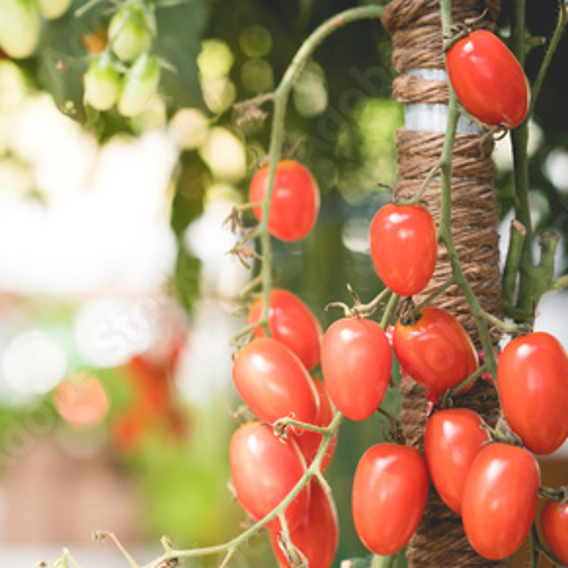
Input: What's the range from the camera to the unripe green tomato at (14, 14)?
(1) 67 cm (2) 137 cm
Output: (1) 67 cm
